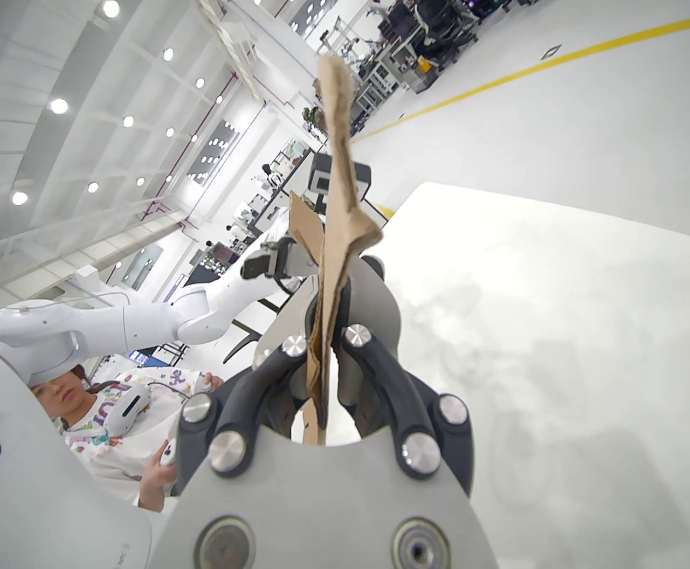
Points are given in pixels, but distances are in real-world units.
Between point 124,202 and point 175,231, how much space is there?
1.360 metres

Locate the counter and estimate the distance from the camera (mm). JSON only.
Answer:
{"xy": [539, 297], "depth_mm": 277}

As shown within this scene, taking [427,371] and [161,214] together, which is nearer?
[427,371]

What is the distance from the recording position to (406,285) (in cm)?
47.9

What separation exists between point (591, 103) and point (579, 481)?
1.671 m

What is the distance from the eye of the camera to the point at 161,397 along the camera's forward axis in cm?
83.1

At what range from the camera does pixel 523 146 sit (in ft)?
4.247

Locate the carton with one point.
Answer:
[339, 178]

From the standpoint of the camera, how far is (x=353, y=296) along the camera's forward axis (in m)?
0.098

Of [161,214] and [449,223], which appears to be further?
[161,214]

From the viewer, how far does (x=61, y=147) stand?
335.9 centimetres

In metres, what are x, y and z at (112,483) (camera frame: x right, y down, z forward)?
(-0.611, 0.586, 0.622)

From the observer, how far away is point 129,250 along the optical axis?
5.110 m

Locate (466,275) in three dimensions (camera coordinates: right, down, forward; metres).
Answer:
(0.192, 0.009, 0.379)

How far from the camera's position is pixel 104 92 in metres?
3.359

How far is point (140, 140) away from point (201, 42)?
2.087 m

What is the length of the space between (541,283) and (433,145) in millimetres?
2110

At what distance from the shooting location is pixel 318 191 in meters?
0.296

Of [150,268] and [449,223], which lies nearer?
[449,223]
